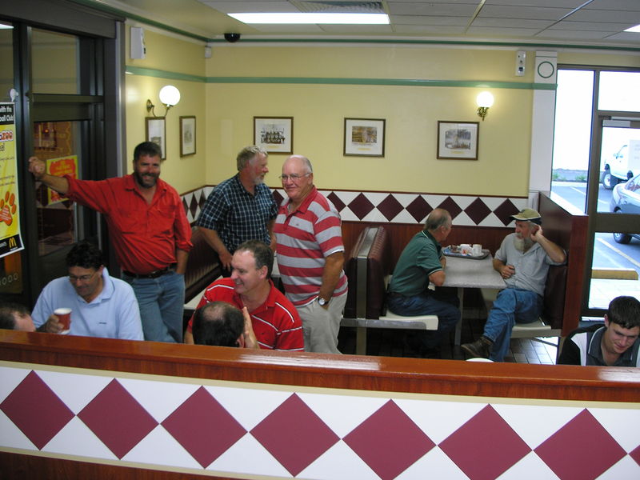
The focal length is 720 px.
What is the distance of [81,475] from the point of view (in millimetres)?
2666

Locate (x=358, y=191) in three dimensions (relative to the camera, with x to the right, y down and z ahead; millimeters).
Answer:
(402, -512, 7664)

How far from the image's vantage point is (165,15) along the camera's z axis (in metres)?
5.97

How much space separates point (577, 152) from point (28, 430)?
20.7 feet

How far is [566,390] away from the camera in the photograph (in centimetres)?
237

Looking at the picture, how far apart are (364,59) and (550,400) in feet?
18.4

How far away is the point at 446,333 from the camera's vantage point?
19.5ft

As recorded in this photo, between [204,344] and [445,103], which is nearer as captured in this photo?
[204,344]

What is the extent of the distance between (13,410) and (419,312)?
11.8 ft

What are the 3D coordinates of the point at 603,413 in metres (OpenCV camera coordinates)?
(0.93, 0.57, 2.38)

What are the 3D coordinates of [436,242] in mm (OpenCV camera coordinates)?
(903, 22, 5617)

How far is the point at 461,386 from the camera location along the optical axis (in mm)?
2391

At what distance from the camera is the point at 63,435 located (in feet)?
8.66

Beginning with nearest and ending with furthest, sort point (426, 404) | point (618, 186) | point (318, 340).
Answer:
point (426, 404)
point (318, 340)
point (618, 186)

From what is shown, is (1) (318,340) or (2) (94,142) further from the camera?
(2) (94,142)

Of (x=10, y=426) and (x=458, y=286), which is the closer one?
(x=10, y=426)

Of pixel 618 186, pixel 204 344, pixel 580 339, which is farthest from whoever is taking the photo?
pixel 618 186

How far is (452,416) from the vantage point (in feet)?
7.91

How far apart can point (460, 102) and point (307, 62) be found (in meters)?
1.63

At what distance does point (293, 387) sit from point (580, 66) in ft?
19.8

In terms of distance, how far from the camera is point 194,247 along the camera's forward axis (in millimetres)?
6188

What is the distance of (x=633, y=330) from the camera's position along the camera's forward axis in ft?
11.4

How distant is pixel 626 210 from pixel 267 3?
4.40 metres
